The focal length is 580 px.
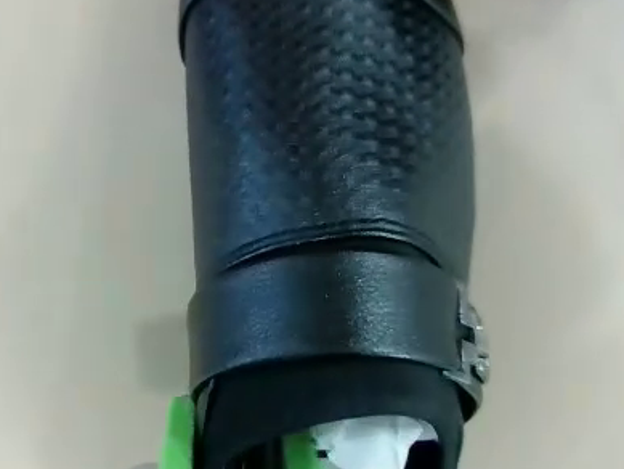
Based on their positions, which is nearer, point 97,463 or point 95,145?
point 95,145

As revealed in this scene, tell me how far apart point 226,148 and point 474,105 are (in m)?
0.103

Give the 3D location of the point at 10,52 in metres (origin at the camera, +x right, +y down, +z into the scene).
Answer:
(-0.108, -0.068, 0.186)

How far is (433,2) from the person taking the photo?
5.71 inches

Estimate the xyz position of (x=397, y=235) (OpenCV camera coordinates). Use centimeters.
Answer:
(1.8, 0.0, 12.4)

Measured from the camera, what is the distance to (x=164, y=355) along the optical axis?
0.701 feet

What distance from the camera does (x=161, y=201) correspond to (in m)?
0.200

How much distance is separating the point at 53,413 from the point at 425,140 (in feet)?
0.608

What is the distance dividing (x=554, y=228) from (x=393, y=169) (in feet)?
0.356

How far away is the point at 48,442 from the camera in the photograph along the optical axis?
0.727ft

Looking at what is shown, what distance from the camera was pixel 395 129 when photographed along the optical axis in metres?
0.130

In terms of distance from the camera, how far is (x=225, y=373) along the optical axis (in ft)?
0.385

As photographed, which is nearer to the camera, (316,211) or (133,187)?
(316,211)

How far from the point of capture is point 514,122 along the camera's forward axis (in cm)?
19.8

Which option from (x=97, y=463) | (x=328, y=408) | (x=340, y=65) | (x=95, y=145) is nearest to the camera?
(x=328, y=408)

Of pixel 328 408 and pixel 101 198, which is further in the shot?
pixel 101 198

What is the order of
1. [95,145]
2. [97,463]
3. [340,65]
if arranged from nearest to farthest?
[340,65] < [95,145] < [97,463]

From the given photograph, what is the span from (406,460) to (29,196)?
0.528 feet

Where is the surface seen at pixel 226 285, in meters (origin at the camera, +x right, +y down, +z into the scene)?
(-0.018, 0.011, 0.123)

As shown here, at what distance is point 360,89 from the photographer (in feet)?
0.425

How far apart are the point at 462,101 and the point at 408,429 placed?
0.084 meters

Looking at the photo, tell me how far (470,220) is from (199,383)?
0.078m

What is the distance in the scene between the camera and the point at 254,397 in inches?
4.46
